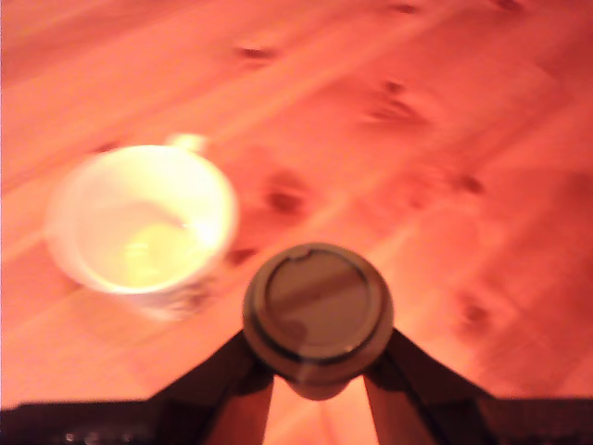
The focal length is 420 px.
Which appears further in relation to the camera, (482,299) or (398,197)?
(398,197)

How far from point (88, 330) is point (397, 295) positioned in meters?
0.198

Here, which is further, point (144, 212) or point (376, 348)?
point (144, 212)

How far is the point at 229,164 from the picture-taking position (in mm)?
319

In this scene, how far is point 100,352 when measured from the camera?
254 millimetres

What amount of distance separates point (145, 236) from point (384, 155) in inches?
7.49

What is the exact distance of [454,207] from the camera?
316 mm

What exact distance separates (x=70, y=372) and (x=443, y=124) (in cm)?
32.4

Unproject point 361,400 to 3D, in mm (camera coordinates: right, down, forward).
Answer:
(38, 105, 252)

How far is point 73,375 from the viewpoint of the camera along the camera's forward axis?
0.247 meters

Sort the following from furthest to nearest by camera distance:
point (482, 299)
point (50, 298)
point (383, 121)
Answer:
point (383, 121) → point (482, 299) → point (50, 298)

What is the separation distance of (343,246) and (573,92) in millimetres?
267

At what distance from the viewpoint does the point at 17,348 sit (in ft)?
0.824

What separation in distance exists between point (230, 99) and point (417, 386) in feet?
1.014

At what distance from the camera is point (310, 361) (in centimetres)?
8.7

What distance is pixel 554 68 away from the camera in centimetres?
39.0

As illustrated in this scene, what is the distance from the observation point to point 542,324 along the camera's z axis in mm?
281

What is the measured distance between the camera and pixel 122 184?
0.236m

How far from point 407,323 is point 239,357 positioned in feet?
0.663

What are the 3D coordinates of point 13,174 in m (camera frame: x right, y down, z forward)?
(-0.205, -0.037, 0.302)

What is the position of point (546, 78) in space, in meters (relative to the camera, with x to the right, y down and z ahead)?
(0.225, -0.135, 0.383)

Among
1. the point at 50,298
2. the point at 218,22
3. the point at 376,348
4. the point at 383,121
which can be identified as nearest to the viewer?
the point at 376,348
